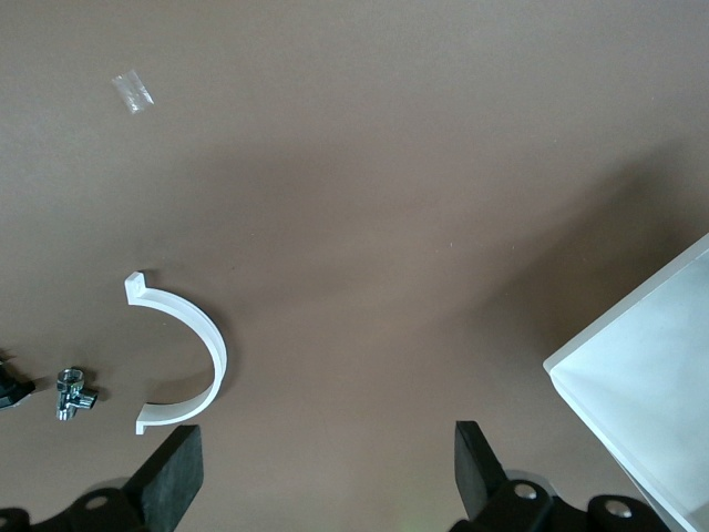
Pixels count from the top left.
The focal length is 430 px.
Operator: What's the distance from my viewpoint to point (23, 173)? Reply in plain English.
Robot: About 0.379 meters.
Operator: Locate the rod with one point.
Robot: I don't see any rod in this image.
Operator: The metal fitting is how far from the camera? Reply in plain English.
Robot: I'd say 0.462 meters.
